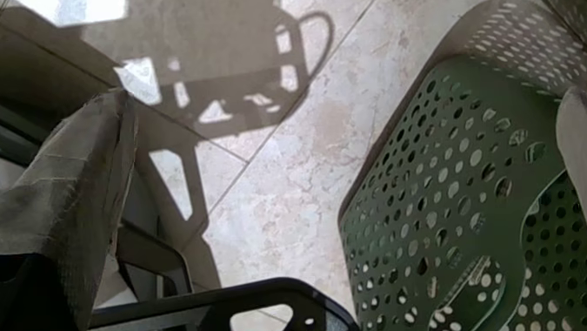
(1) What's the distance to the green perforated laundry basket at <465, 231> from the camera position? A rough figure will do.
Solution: 51 centimeters.
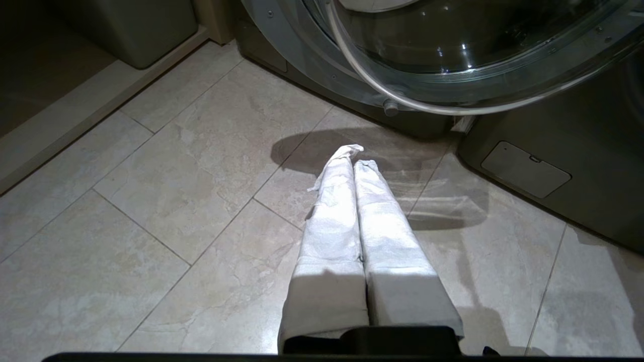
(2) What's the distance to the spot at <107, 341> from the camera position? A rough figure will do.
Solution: 64 centimeters.
